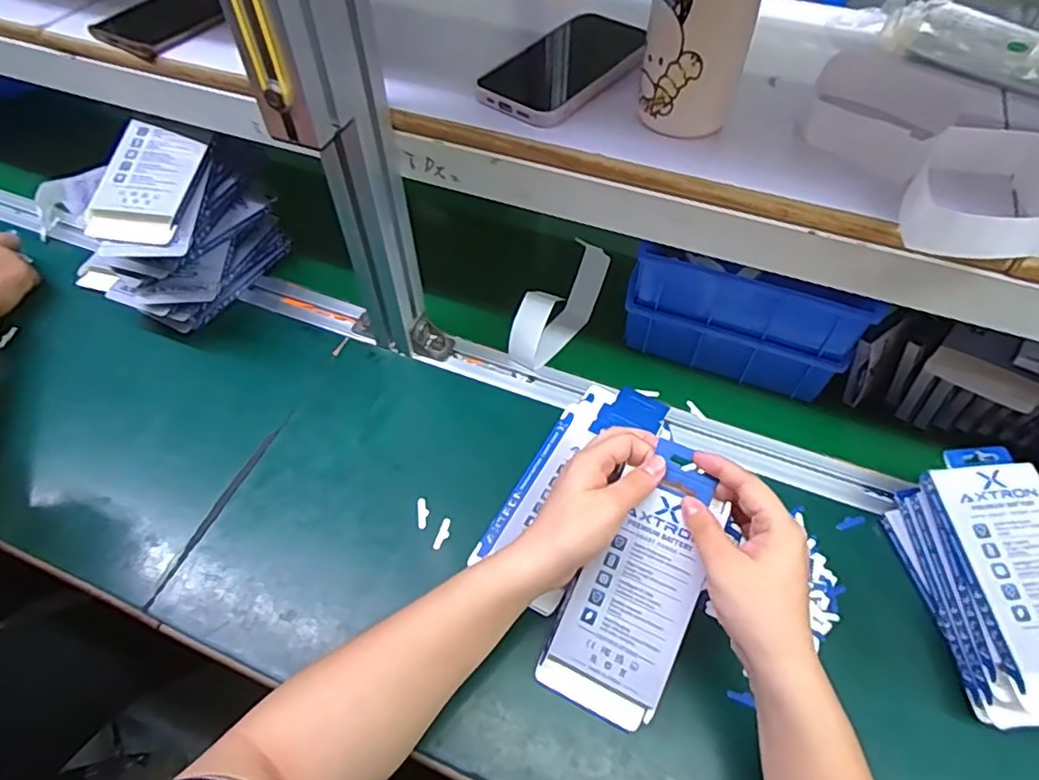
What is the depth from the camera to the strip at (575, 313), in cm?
60.1
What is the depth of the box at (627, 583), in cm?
42.4
